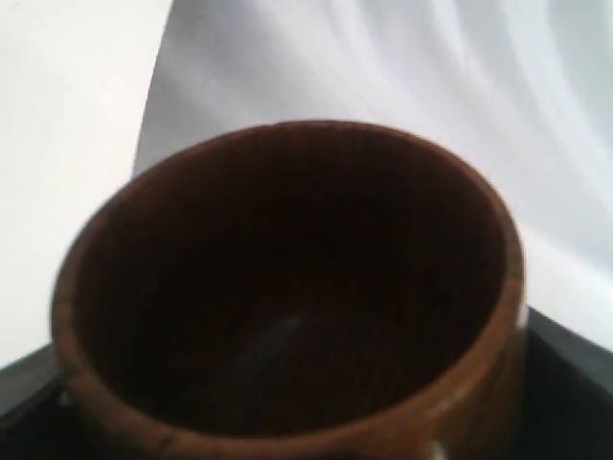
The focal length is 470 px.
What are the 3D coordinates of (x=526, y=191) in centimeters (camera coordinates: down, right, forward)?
(-2.9, 31.2, 67.3)

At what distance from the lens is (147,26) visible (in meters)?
0.460

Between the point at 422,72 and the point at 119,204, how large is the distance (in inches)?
26.56

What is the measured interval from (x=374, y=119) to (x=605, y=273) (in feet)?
1.233

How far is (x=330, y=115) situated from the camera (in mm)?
700

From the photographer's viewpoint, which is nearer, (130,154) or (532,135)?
(130,154)

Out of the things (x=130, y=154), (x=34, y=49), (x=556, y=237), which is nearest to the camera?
(x=34, y=49)

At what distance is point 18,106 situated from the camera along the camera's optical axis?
0.314 m

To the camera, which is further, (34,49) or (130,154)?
(130,154)

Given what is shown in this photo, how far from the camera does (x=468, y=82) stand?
2.289ft

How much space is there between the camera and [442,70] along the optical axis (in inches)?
27.63

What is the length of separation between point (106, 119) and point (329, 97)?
14.38 inches

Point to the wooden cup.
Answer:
[287,287]

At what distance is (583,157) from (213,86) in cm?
54.9

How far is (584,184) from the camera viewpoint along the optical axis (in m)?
0.669

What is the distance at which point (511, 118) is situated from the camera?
0.688 m

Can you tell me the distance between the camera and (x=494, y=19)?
702mm

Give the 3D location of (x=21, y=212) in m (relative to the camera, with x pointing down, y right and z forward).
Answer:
(0.000, -0.197, 0.330)
